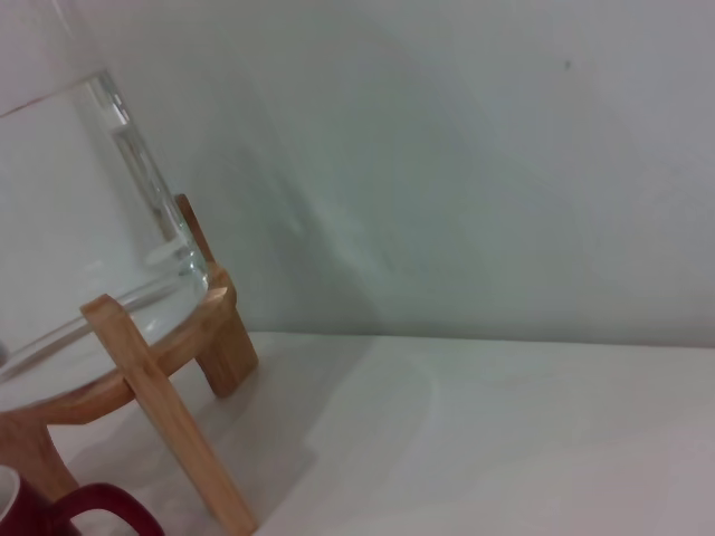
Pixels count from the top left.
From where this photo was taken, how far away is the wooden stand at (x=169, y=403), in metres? About 0.317 metres
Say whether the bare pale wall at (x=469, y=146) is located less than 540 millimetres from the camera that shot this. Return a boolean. True
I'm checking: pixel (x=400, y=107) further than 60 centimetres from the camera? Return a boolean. False
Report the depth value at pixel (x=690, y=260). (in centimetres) About 35.5 centimetres
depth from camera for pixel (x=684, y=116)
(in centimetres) About 32.0 centimetres
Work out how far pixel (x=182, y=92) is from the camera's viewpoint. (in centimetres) About 46.3 centimetres
